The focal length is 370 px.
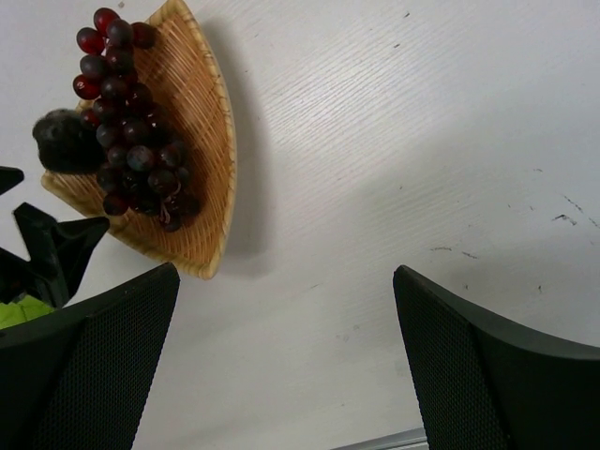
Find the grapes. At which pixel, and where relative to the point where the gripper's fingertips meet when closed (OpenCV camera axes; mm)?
(132,131), offset (-126, -94, 137)

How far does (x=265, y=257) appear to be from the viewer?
343 millimetres

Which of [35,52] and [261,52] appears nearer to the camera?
[261,52]

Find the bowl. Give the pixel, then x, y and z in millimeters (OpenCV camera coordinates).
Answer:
(202, 141), at (-88, -81, 330)

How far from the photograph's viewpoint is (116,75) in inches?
11.26

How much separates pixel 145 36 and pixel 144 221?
16.1 cm

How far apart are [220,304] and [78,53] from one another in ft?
0.962

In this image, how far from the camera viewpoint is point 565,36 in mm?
240

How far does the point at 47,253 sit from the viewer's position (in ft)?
0.790

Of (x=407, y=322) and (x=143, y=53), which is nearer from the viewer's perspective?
(x=407, y=322)

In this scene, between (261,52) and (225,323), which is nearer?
(261,52)

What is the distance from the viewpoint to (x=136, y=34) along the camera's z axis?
290 millimetres

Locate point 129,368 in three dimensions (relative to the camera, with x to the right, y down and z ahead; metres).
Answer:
(-0.051, 0.041, 0.109)

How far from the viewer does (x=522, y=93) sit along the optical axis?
25.4 cm

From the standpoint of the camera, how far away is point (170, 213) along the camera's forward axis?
0.305 metres

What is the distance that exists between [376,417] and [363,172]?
0.737ft

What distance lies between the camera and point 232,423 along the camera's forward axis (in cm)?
39.5

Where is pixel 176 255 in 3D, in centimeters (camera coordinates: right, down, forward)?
(-10.9, 2.2, 32.3)

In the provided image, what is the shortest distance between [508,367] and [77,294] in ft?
1.579
